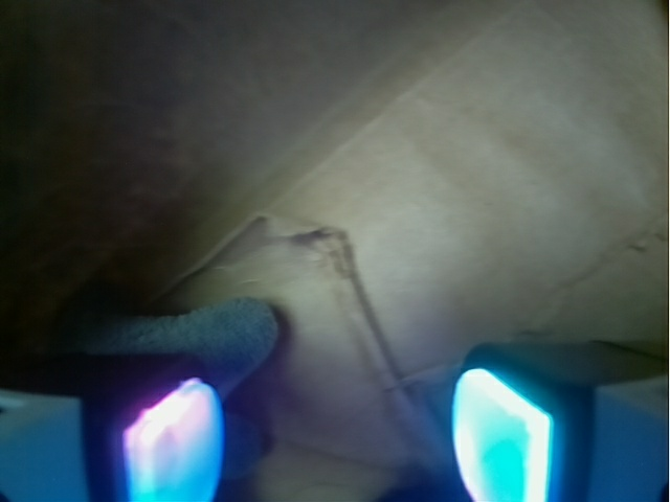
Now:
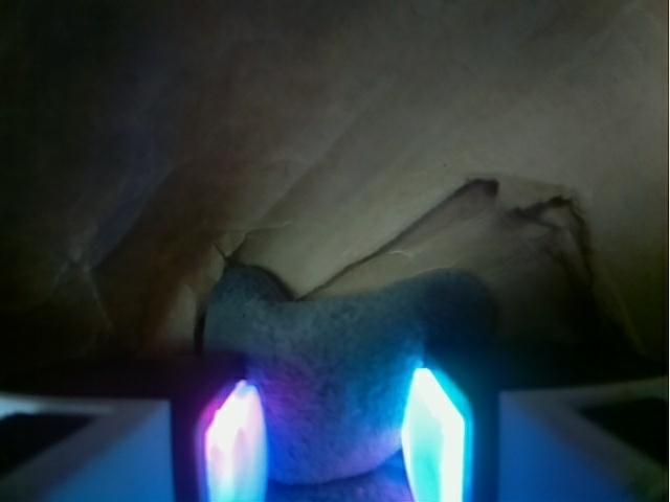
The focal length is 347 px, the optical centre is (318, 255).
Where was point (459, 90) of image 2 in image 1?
[270, 154]
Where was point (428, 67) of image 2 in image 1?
[248, 137]
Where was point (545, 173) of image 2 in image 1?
[326, 215]
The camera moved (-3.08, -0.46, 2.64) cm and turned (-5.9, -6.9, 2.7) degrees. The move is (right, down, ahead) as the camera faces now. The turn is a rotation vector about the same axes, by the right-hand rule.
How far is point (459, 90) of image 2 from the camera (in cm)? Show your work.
In image 1: (270, 154)
Lens distortion: small
Without the rotation = (270, 154) rotated by (5.9, 6.9, -2.7) degrees = (305, 117)
Disparity in x = 305 - 459 = -154 px
Pixels from centre = 305 - 318 = -13 px
Depth = (focal length * move right - pixels from centre * move ahead) / disparity = (347 * (-3.08) - (-13) * 2.64) / (-154) = (-1068.76 - (-34.32)) / (-154) = -1034.44 / (-154) = 6.7 cm
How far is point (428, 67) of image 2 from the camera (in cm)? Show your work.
In image 1: (248, 137)
Lens distortion: small
Without the rotation = (248, 137) rotated by (5.9, 6.9, -2.7) degrees = (282, 101)
Disparity in x = 282 - 428 = -146 px
Pixels from centre = 282 - 318 = -36 px
Depth = (focal length * move right - pixels from centre * move ahead) / disparity = (347 * (-3.08) - (-36) * 2.64) / (-146) = (-1068.76 - (-95.04)) / (-146) = -973.72 / (-146) = 6.7 cm
